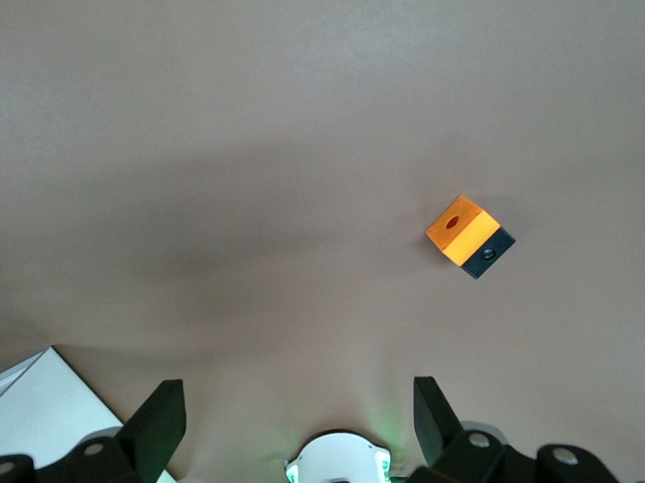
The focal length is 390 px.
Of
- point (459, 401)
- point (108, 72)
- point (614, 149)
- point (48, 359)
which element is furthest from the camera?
point (459, 401)

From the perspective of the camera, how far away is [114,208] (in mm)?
520

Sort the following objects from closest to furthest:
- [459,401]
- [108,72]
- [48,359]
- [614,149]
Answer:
[108,72]
[614,149]
[48,359]
[459,401]

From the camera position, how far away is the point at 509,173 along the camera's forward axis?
0.53 metres

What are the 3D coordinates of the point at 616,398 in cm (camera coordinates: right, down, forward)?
(51.9, 27.8, 68.8)

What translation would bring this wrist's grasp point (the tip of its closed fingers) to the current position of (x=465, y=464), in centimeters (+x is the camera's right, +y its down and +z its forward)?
(4.5, -0.5, -6.9)

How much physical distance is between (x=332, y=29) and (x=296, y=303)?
0.37 m

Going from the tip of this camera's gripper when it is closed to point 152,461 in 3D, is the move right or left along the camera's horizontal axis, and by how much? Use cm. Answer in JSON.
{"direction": "left", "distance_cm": 4.4}

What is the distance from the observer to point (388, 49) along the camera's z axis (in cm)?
46.6

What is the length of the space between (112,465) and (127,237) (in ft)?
1.62

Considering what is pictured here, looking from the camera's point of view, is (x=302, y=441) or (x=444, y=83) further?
(x=302, y=441)

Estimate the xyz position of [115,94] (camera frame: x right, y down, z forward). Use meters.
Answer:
(-0.254, -0.181, 0.469)

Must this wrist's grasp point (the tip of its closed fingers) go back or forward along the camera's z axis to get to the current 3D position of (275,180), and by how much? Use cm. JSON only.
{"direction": "forward", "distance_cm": 35.3}

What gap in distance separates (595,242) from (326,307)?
1.350ft

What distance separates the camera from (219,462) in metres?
0.69

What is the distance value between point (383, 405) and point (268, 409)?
0.642 feet

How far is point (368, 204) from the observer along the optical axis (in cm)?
53.5

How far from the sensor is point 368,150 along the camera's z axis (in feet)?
1.67

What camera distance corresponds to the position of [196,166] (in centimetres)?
50.5

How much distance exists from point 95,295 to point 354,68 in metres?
0.48

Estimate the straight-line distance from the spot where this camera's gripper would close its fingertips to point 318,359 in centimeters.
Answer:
47.8

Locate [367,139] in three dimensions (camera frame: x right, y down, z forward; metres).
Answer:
(0.055, -0.134, 0.503)

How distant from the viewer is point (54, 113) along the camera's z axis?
0.47 m

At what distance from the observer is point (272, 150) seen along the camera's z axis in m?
0.50

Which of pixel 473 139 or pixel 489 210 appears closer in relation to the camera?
pixel 473 139

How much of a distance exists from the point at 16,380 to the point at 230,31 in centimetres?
52.6

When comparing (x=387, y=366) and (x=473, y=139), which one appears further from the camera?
(x=387, y=366)
